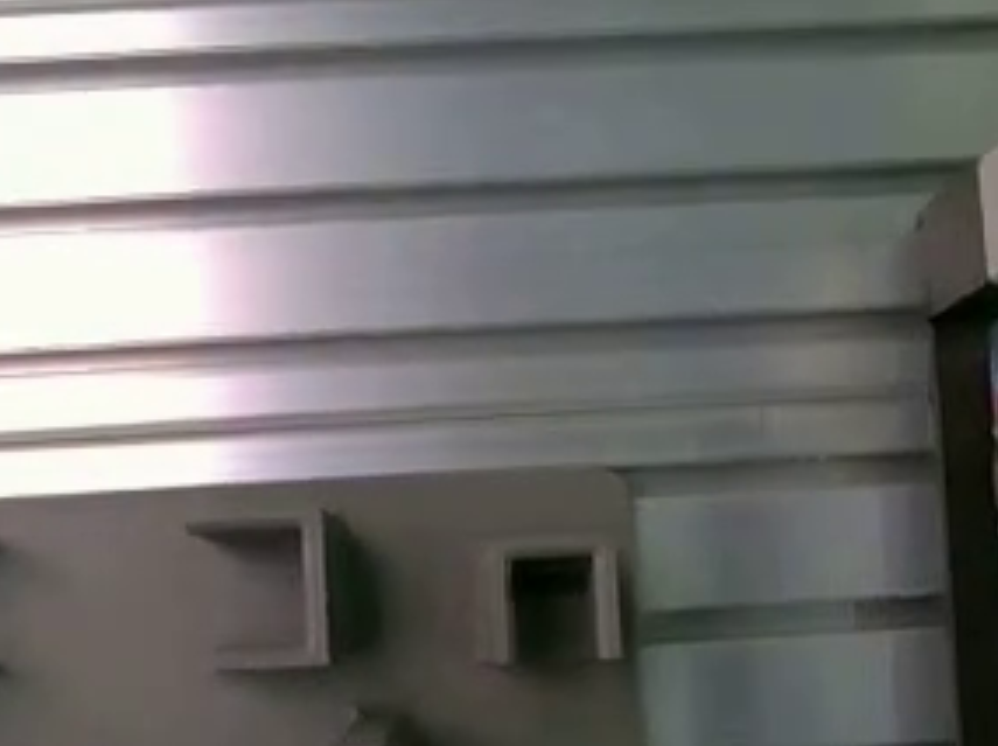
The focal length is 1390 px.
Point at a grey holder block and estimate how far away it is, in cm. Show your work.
Pixel: (544, 590)
Opposite edges: (477, 604), (621, 604)
Apparent size = 621 - 477 = 144 px
Physical size ≈ 3.4 cm
Depth = focal length × physical size / apparent size = 1390 × 3.4 / 144 = 32.8 cm
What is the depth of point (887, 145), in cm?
38.0
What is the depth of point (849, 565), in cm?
37.8
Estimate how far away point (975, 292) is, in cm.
33.6
